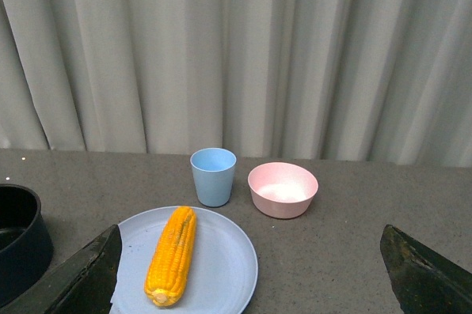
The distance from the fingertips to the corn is 31.3 cm.
